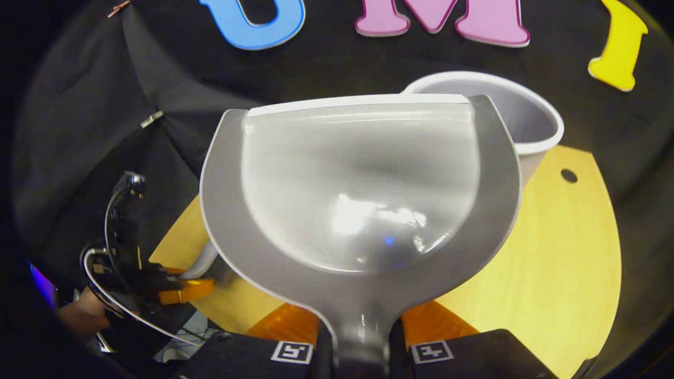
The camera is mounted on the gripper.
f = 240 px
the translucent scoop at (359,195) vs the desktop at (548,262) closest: the translucent scoop
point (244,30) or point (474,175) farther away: point (244,30)
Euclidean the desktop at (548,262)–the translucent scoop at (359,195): 0.363m
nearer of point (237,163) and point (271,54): point (237,163)
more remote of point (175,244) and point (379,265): point (175,244)
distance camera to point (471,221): 0.130m
